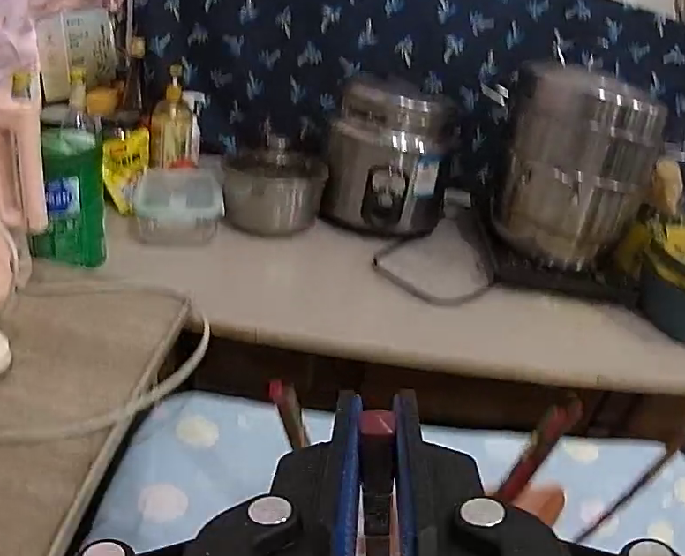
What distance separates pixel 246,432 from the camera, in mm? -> 579 mm
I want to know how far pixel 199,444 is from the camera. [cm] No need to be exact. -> 55 cm
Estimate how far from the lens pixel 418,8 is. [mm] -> 1011 mm
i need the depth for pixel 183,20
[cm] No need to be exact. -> 108 cm
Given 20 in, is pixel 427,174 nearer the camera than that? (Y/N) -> N
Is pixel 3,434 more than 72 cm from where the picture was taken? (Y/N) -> N
